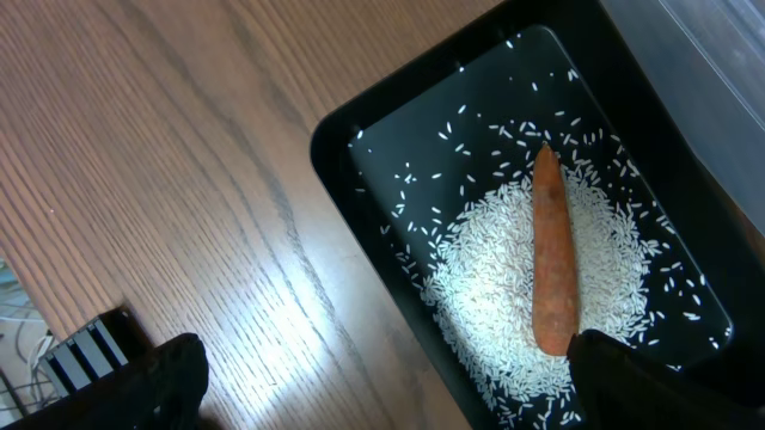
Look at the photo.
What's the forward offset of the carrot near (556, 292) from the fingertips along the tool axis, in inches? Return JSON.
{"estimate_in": 4.7}
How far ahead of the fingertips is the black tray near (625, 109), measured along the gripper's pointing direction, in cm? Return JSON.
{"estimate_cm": 17.2}
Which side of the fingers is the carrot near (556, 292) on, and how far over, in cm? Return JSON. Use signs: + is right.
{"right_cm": 10.3}
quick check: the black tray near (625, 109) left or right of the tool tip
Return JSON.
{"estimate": "right"}
